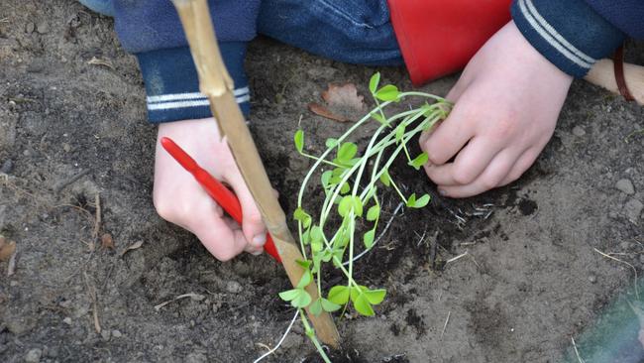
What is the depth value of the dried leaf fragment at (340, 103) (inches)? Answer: 25.6 in.
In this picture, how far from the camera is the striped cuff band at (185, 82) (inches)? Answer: 24.3 in.
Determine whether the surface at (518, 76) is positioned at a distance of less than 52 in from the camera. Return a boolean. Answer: True
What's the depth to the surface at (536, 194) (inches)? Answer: 23.8 in.
